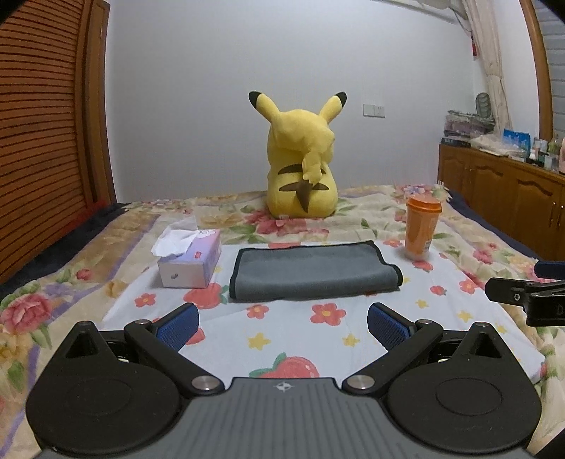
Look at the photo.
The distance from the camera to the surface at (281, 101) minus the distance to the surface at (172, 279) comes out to 44.7 inches.
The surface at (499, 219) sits 47.1 inches from the camera.
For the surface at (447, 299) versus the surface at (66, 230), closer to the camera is the surface at (447, 299).
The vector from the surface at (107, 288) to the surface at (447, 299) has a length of 26.2 inches.
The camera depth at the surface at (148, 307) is 15.7 inches.
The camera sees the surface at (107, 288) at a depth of 18.0 inches.
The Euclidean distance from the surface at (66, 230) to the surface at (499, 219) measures 81.5 inches.
